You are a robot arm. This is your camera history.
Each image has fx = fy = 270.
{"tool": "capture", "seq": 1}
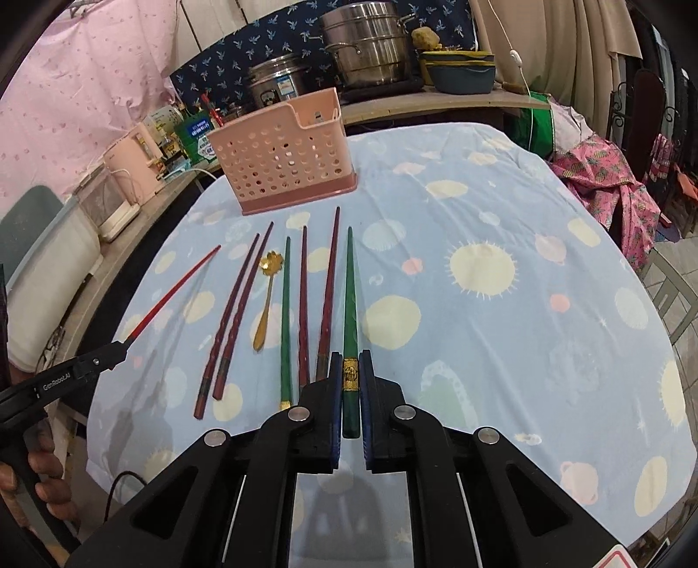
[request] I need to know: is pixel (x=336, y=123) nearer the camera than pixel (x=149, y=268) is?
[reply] yes
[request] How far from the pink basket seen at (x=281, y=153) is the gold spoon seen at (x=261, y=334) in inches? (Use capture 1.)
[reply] 9.3 in
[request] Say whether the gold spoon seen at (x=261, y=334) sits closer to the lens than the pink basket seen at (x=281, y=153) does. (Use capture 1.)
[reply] yes
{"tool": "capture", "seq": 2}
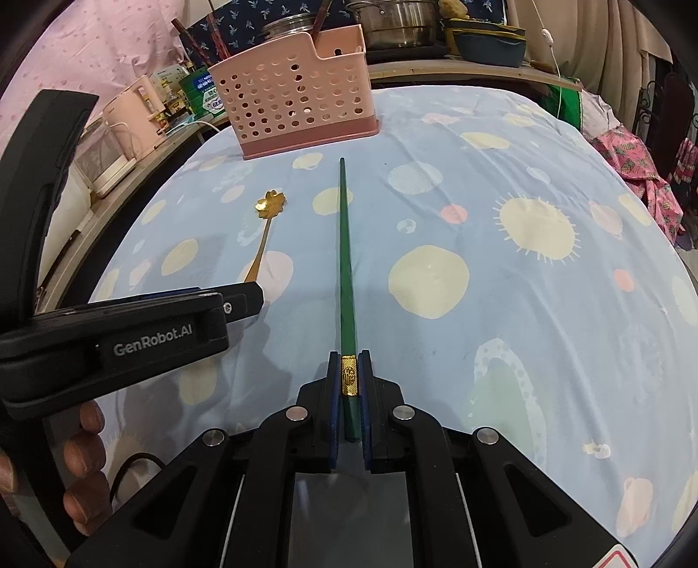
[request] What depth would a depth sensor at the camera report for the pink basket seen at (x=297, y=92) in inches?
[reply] 9.4 in
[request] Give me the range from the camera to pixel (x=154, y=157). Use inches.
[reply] 17.5 in
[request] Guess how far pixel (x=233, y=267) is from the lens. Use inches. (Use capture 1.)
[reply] 12.2 in
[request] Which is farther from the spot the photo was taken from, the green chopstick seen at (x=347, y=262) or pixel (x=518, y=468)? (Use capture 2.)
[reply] the green chopstick seen at (x=347, y=262)
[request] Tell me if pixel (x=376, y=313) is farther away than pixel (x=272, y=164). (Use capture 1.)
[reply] no
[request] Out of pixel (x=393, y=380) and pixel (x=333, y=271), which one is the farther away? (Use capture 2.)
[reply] pixel (x=333, y=271)
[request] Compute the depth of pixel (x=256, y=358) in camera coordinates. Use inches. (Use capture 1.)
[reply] 8.6 in
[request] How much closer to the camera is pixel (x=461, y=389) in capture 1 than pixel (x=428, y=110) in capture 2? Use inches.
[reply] 5.6 in
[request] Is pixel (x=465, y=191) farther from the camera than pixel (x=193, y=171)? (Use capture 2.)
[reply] no
